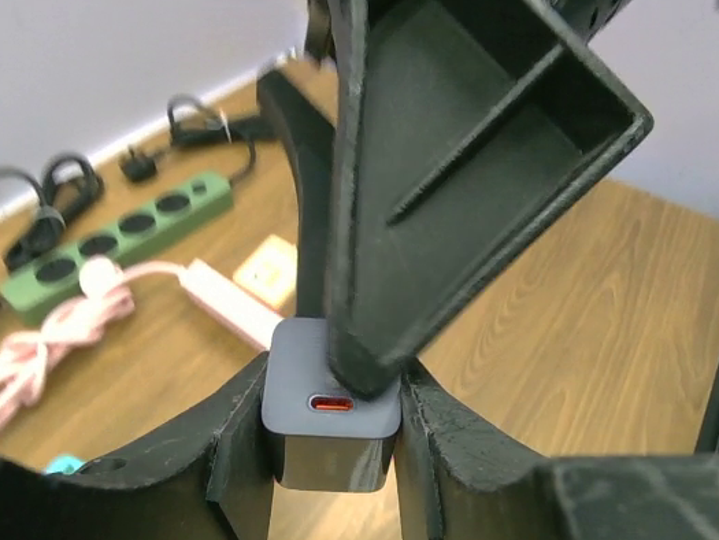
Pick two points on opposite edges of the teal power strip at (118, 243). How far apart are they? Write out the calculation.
True span ≈ 24.9 cm
Opposite edges: (11, 307), (226, 179)
Apparent span = √((226 − 11)² + (307 − 179)²) = 250 px
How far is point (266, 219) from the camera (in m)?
0.603
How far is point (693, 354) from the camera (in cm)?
50.9
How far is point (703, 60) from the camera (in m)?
0.588
